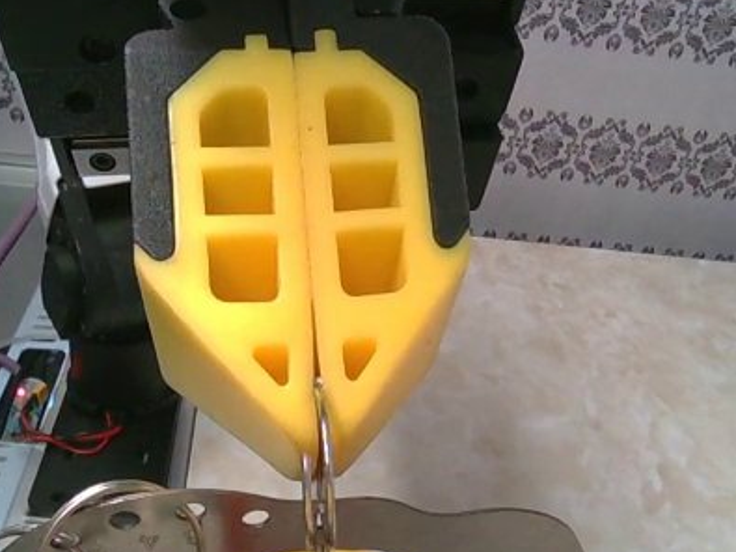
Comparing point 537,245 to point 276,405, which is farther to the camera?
point 537,245

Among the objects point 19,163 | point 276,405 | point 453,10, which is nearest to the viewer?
point 276,405

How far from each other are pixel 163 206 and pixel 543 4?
0.627 m

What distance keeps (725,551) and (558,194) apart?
41.5cm

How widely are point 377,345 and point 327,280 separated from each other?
12 millimetres

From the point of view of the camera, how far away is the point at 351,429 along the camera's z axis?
10.0 centimetres

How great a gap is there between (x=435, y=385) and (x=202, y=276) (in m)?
0.425

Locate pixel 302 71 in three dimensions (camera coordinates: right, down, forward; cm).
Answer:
(-1.0, -3.2, 11.7)

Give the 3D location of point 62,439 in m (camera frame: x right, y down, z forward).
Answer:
(-0.176, 0.094, 0.408)

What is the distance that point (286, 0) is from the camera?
128mm

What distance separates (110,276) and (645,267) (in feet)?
1.730

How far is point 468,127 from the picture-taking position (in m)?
0.171

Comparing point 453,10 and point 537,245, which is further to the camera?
point 537,245

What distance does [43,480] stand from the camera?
0.385m

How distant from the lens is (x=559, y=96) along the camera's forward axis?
28.02 inches

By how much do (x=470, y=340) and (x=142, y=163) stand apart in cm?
47.6

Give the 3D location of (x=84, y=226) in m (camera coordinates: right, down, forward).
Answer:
(-0.137, -0.024, 0.349)

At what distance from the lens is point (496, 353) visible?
559mm

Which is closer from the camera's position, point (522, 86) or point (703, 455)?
point (703, 455)

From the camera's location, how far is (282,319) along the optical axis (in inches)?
4.08

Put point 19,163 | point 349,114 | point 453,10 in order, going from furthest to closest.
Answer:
point 19,163 → point 453,10 → point 349,114

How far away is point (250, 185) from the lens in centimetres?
11.1

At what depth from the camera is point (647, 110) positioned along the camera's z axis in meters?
0.730
